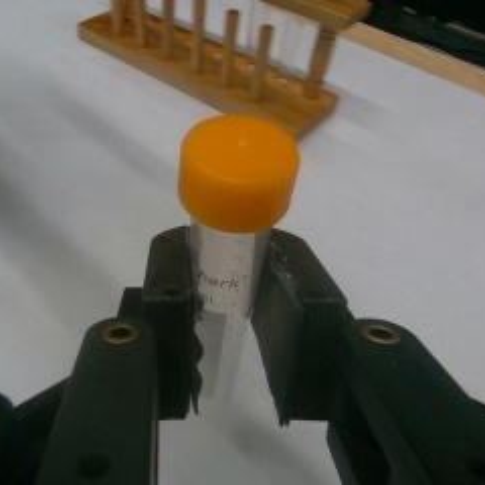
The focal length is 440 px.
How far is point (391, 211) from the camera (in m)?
0.288
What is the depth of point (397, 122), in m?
0.354
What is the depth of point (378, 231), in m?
0.275
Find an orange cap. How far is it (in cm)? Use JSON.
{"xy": [239, 162], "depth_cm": 6.0}
